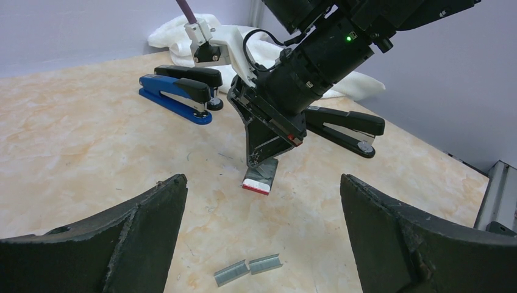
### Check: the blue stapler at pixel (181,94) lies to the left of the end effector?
yes

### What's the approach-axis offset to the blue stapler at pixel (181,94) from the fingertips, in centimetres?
27.4 centimetres

